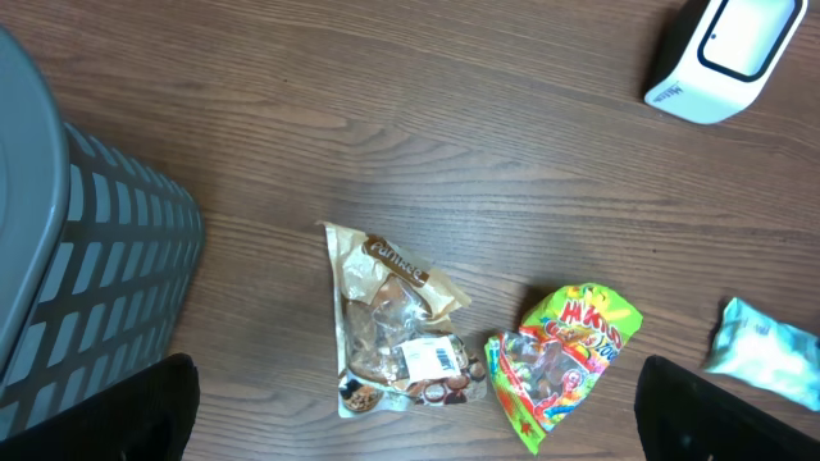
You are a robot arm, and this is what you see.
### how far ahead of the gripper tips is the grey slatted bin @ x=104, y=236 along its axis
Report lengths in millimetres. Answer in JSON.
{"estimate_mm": 121}

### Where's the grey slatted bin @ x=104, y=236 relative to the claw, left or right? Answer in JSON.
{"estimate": "left"}

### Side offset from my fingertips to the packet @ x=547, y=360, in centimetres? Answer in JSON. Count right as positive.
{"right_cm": 13.1}

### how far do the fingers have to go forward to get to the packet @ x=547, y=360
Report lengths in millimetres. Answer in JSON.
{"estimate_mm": 235}

